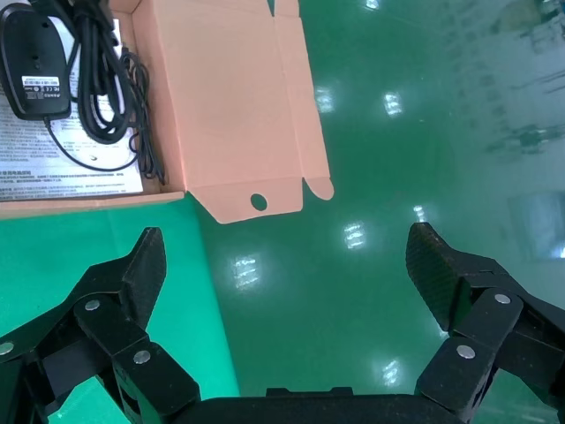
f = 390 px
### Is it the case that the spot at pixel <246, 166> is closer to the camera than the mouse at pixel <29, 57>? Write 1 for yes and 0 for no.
0

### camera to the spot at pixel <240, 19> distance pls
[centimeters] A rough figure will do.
50

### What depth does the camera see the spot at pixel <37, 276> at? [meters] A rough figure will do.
0.34

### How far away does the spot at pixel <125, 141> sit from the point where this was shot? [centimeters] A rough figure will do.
42

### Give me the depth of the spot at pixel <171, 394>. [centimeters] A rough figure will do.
7

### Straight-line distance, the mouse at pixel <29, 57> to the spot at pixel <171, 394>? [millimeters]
400

